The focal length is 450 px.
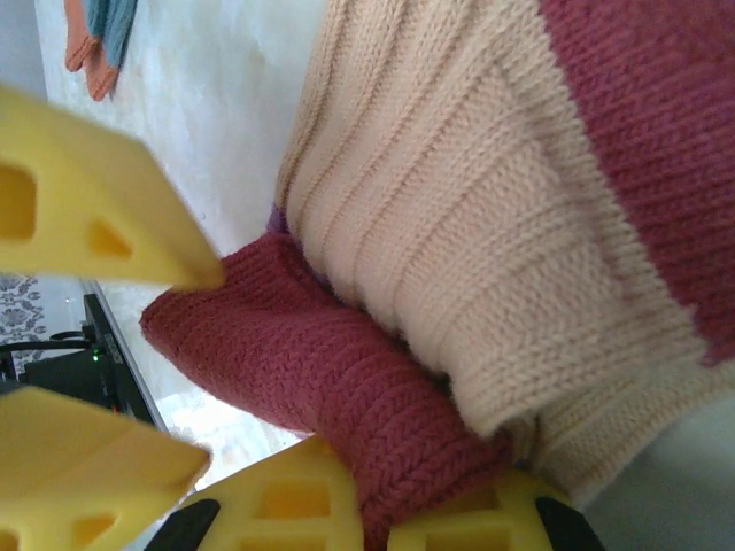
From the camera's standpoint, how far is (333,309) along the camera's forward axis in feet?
0.315

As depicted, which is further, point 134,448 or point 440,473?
point 134,448

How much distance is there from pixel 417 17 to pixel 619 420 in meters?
0.064

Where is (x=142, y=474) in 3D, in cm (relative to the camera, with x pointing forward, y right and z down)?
(7.5, -3.8, 3.2)

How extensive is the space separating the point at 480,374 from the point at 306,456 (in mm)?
34

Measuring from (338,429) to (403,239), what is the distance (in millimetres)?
32

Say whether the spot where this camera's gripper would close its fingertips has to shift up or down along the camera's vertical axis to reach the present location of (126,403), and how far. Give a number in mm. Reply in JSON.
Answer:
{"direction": "down", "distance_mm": 68}

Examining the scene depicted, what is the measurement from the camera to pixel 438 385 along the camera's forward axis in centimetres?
7.2

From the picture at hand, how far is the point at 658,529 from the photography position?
2.54 inches

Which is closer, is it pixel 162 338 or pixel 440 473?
pixel 440 473

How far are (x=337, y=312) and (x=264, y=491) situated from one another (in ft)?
0.107

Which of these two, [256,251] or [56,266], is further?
[256,251]

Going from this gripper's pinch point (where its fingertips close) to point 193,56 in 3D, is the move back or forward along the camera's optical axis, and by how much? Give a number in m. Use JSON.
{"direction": "forward", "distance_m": 0.070}

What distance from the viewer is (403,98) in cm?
7.1

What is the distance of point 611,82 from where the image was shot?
51 millimetres

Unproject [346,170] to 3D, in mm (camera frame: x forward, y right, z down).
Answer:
(84, -4, -21)

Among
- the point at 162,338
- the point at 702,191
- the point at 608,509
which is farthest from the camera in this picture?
the point at 162,338

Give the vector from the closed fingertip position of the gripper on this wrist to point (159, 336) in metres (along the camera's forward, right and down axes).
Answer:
(0.003, -0.045, -0.023)

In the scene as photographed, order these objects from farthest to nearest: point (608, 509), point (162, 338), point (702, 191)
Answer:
point (162, 338) → point (608, 509) → point (702, 191)

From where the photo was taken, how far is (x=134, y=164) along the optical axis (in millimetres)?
77

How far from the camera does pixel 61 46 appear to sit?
36.6cm

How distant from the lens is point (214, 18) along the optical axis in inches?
5.71

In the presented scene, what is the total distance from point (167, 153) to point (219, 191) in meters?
0.060

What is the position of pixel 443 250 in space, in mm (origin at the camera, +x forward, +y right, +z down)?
(66, 11, -4)

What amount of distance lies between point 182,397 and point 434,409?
0.751ft

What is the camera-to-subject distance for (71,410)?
3.74 inches

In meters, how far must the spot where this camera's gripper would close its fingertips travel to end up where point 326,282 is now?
0.036
